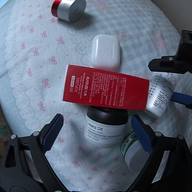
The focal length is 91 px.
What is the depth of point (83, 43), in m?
0.12
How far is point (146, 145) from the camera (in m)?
0.06
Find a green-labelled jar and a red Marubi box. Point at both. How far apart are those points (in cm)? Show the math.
Green-labelled jar: pixel (134, 152), depth ≈ 9.0 cm
Red Marubi box: pixel (105, 88), depth ≈ 9.2 cm
Offset in the image plane ≈ 9.1 cm
Depth offset = 9.2 − 9.0 = 0.2 cm
Straight-line distance = √(offset in the image plane² + depth offset²) = √(9.1² + 0.2²) = 9.1 cm
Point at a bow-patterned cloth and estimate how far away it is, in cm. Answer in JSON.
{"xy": [31, 66], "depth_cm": 11.4}
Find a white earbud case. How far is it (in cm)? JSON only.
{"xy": [105, 51], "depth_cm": 11.5}
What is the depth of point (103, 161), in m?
0.13
